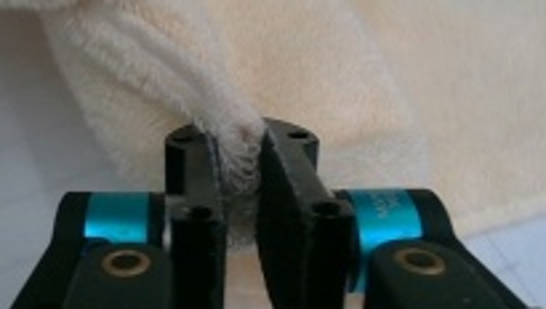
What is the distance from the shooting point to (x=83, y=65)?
14.1 cm

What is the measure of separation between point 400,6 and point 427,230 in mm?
152

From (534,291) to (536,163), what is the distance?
0.04 metres

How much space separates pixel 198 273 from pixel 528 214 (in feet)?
0.45

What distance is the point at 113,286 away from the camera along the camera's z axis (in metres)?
0.06

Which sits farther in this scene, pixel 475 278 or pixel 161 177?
pixel 161 177

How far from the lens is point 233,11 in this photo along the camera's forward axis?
0.541 feet

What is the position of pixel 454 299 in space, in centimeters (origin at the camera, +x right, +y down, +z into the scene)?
(1.9, 1.6, 6.8)

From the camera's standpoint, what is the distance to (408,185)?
16.9cm

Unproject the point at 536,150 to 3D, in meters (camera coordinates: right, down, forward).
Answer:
(0.082, -0.001, 0.199)

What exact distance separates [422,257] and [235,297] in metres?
0.09

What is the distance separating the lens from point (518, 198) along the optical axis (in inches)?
7.45

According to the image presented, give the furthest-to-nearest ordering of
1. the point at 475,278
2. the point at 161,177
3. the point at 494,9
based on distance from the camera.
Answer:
1. the point at 494,9
2. the point at 161,177
3. the point at 475,278

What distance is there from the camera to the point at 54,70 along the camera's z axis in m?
0.19

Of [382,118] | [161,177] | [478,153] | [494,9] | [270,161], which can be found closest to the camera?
[270,161]

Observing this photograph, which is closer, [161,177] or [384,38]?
[161,177]

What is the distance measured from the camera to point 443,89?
206 millimetres

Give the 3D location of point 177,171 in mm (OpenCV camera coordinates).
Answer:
(-17, 3, 103)

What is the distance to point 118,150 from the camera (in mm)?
147

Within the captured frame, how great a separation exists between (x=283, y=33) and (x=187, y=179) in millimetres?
87

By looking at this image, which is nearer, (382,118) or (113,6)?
(113,6)

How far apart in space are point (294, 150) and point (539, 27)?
0.526 ft

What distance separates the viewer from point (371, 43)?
17.5 centimetres
